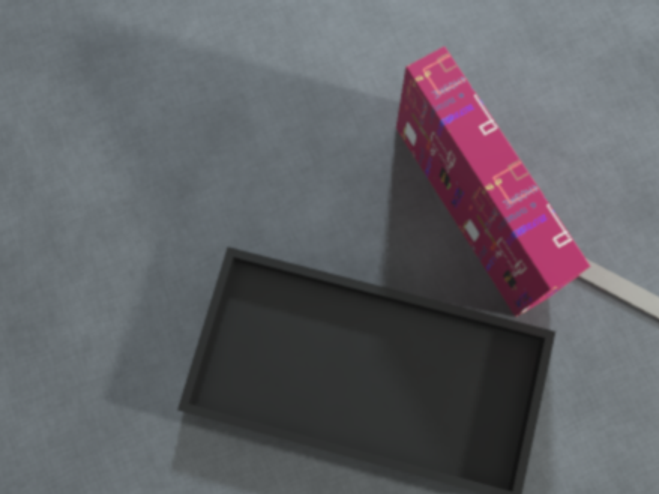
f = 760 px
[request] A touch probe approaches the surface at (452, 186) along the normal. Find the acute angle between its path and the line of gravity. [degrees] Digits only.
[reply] 90
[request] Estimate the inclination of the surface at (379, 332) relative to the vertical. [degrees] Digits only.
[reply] 90
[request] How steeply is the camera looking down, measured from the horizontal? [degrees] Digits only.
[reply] 75
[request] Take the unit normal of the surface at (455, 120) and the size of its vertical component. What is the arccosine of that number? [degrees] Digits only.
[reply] 0
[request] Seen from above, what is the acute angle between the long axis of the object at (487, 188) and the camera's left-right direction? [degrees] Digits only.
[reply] 60
